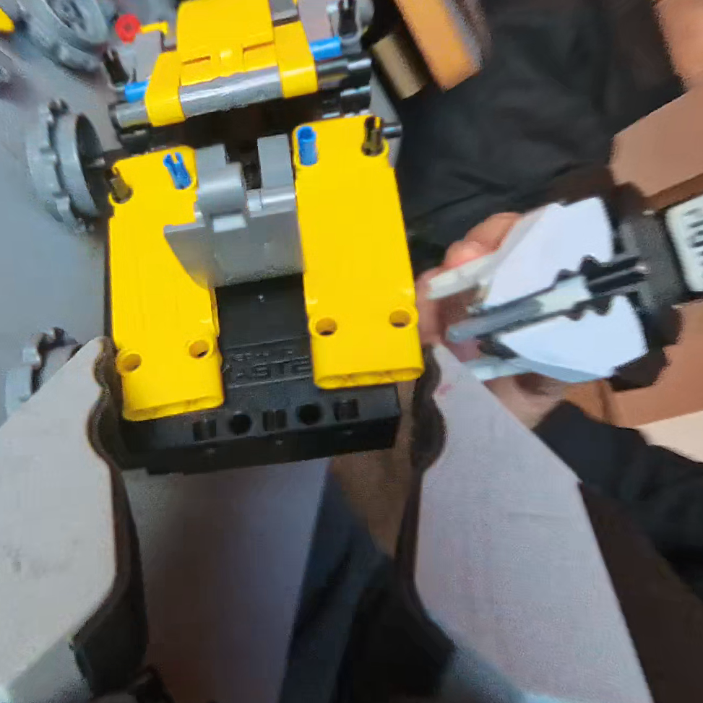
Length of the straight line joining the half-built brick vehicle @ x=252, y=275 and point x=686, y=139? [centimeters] 602.8 cm
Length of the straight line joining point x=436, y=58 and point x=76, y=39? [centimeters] 43.6 cm
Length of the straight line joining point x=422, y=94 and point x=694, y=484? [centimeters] 75.0 cm
